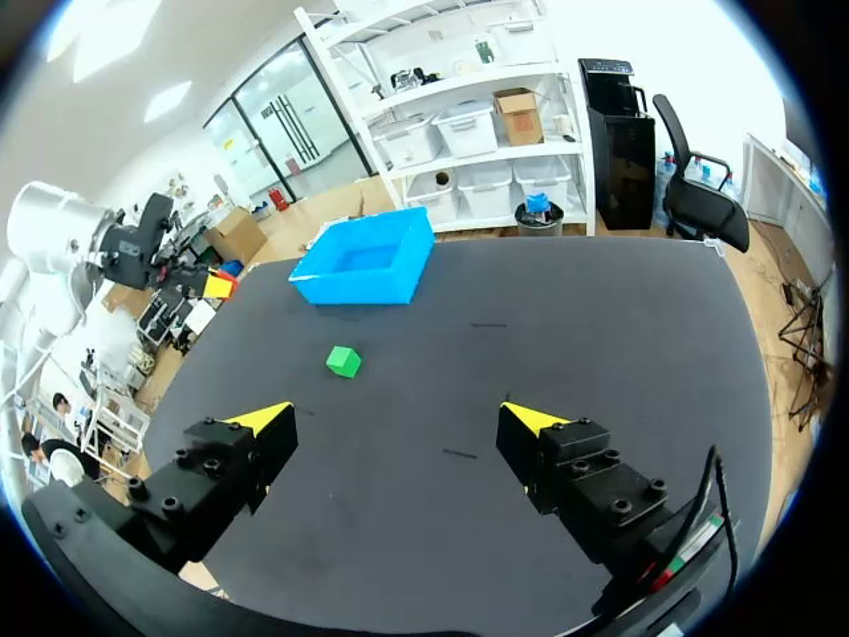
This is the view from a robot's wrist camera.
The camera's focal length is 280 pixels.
Tell me if the green cube would slide into a 0.08 meters opening without touching the sides.

Yes

Where along the depth axis is the green cube, counting from the camera? A rough figure will do.

It's 0.35 meters away.

